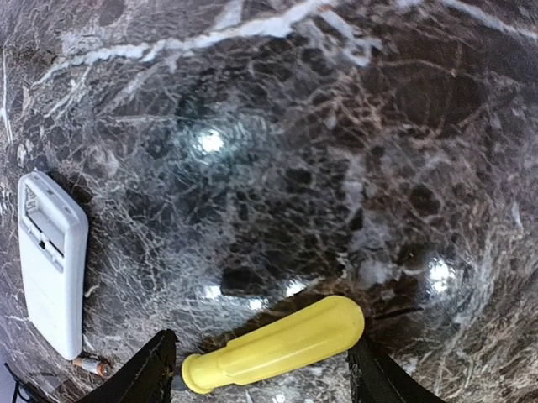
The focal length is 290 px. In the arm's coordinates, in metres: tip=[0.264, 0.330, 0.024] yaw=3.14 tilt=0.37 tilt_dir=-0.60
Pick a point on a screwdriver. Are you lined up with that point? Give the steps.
Screwdriver: at (286, 340)
Spot straight below the gripper: (261, 348)
Gap right in the image ≈ 0.009 m
Gap up in the image ≈ 0.007 m
Image right, in the arm's axes = (cos(yaw), sin(yaw)) = (cos(3.14), sin(3.14)) = (-1.000, 0.002)
Image up, in the arm's axes = (-sin(yaw), cos(yaw)) = (-0.002, -1.000)
Move = gap right × image right + gap up × image up = 0.009 × (-1.000, 0.002) + 0.007 × (-0.002, -1.000) = (-0.009, -0.007) m
New position = tip + move = (0.264, 0.330) + (-0.009, -0.007) = (0.255, 0.323) m
Distance to move = √((-0.009)² + (-0.007)²) = 0.011 m
Lined up (within 0.02 m)? 0.011 < 0.02, so yes
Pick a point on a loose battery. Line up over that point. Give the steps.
Loose battery: at (91, 364)
Spot straight below the gripper: (261, 348)
Gap right in the image ≈ -0.131 m
Gap up in the image ≈ -0.078 m
Image right, in the arm's axes = (cos(yaw), sin(yaw)) = (cos(3.14), sin(3.14)) = (-1.000, 0.002)
Image up, in the arm's axes = (-sin(yaw), cos(yaw)) = (-0.002, -1.000)
Move = gap right × image right + gap up × image up = -0.131 × (-1.000, 0.002) + (-0.078) × (-0.002, -1.000) = (0.131, 0.078) m
New position = tip + move = (0.264, 0.330) + (0.131, 0.078) = (0.395, 0.408) m
Distance to move = √(0.131² + 0.078²) = 0.152 m
Already lined up (within 0.02 m)? 0.152 ≥ 0.02, so no
